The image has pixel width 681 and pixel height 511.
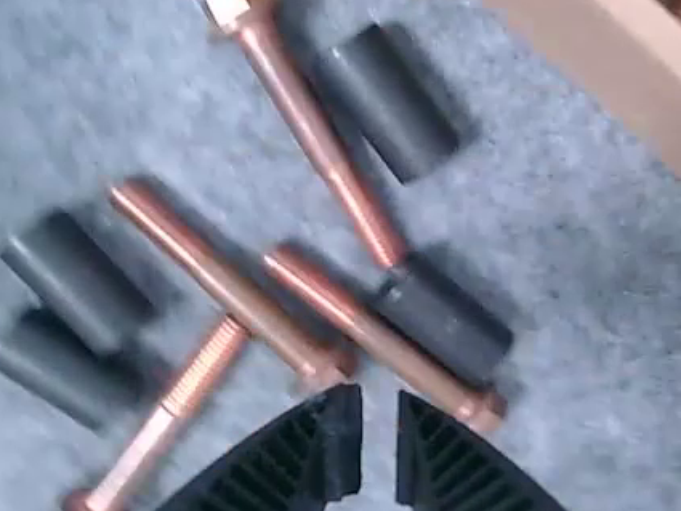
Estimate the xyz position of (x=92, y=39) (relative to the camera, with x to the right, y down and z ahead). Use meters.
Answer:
(-0.057, -0.050, 0.175)

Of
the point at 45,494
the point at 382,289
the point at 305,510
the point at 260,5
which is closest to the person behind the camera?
the point at 305,510

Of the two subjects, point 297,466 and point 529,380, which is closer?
point 297,466

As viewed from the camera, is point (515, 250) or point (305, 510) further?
point (515, 250)

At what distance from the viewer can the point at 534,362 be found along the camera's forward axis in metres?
0.197

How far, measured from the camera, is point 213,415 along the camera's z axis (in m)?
0.200

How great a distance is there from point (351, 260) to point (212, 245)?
1.39 inches

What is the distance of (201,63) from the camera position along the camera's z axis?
17.7 cm

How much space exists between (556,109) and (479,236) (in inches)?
1.46

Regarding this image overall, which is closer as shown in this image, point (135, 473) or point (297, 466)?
point (297, 466)

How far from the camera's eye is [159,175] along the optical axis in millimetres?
183

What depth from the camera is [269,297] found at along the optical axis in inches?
7.39

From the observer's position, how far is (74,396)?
0.184m

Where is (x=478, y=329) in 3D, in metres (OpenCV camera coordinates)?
(0.034, 0.018, 0.179)

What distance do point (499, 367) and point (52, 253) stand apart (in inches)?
4.59

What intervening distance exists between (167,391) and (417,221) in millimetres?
79

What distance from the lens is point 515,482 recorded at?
0.103 metres

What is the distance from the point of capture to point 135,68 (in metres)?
0.177

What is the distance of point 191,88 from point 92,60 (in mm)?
23

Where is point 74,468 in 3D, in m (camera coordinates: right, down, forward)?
(-0.072, 0.058, 0.204)

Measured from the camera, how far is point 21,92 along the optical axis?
0.178 m

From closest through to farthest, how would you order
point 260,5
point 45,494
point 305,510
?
1. point 305,510
2. point 260,5
3. point 45,494
